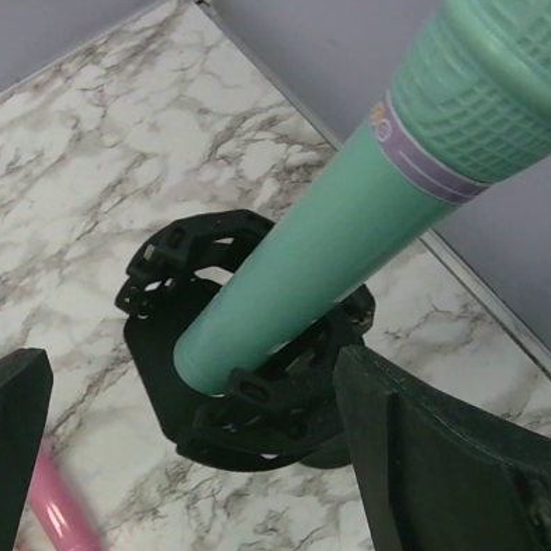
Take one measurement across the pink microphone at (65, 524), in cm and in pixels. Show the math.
Physical size ≈ 3.2 cm
Opposite edges: (48, 534), (83, 515)
Size in the image = √((83 - 48)² + (534 - 515)²) = 40 px
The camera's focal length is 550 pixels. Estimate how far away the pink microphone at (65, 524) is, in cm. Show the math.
Depth = focal length · physical size / size in the image = 550 · 3.2 / 40 = 44.0 cm
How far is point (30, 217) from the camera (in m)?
0.614
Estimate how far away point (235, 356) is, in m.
0.206
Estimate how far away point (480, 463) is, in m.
0.073
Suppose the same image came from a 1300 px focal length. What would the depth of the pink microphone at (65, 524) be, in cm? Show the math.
Depth = focal length · physical size / size in the image = 1300 · 3.2 / 40 = 104.0 cm
